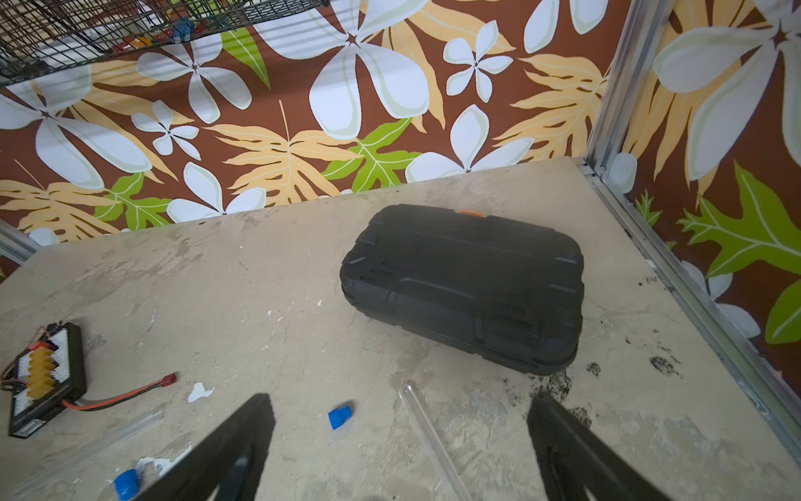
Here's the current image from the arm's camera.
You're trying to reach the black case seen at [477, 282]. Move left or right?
right

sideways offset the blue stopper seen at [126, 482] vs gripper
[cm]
left by 26.6

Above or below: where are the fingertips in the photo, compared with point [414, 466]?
above

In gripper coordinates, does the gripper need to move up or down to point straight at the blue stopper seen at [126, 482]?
down

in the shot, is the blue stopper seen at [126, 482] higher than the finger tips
no

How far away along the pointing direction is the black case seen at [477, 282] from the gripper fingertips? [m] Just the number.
0.170

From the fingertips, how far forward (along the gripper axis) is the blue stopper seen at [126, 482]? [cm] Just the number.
8.4

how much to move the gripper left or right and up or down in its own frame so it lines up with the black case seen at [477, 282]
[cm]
right by 7.5, then down by 6.2

